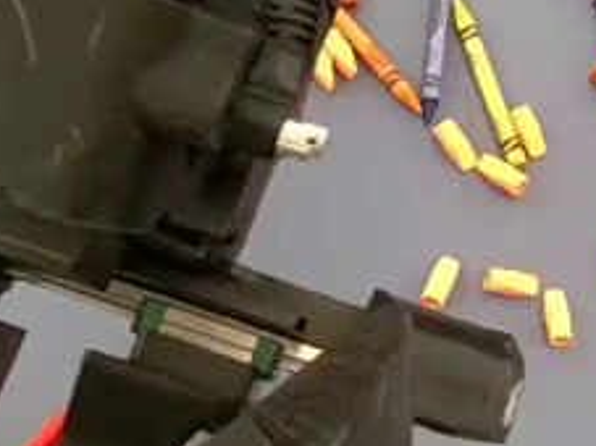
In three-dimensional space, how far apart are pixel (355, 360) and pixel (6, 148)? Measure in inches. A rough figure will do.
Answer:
3 in
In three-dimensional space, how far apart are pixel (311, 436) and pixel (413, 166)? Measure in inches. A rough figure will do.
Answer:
13 in
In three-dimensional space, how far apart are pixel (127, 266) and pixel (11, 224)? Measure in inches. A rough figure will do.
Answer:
1 in
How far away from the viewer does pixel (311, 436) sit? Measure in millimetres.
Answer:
72 mm
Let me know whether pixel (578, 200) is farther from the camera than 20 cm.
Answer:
yes
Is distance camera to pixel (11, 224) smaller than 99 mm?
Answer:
no
